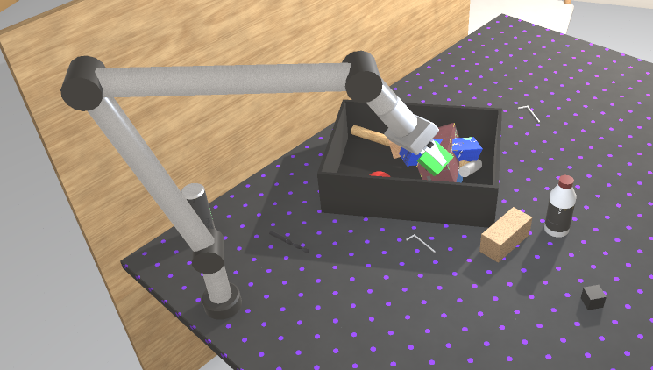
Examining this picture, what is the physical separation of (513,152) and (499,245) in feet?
1.274

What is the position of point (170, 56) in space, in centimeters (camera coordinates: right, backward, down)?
(-35.9, -157.9, -29.6)

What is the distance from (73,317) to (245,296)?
1.194 m

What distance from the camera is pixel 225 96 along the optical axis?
175.2cm

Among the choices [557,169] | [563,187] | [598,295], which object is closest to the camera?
[598,295]

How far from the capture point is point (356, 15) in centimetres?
198.0

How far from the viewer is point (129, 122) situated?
43.66 inches

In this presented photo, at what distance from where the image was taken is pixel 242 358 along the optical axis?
1.321 m

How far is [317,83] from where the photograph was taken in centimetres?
108.5

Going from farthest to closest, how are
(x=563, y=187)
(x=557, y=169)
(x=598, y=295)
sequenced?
1. (x=557, y=169)
2. (x=563, y=187)
3. (x=598, y=295)

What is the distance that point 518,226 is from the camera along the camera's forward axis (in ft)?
4.768

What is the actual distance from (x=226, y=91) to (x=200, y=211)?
1.660 feet

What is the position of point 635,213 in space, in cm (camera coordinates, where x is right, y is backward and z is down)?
(70.0, -153.2, 6.4)

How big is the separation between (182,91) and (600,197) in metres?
1.020

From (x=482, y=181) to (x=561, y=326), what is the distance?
17.48 inches

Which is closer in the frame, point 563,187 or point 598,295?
point 598,295

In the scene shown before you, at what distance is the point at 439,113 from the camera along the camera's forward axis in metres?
1.712

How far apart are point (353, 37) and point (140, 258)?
910mm

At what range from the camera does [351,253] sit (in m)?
1.507

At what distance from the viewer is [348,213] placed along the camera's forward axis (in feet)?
5.248

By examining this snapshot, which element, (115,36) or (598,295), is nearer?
(598,295)

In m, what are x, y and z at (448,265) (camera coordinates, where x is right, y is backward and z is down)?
(0.262, -1.459, 0.172)
